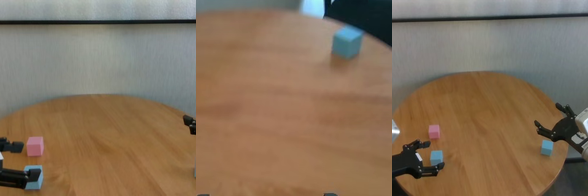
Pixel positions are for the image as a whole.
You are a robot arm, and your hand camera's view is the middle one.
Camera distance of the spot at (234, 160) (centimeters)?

30.0

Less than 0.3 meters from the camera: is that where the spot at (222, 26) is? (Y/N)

N.

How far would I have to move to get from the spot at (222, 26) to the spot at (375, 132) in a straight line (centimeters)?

34.6

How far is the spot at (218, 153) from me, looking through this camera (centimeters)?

30.6

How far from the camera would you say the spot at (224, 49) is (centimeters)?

47.2

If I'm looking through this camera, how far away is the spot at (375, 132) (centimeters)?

33.3

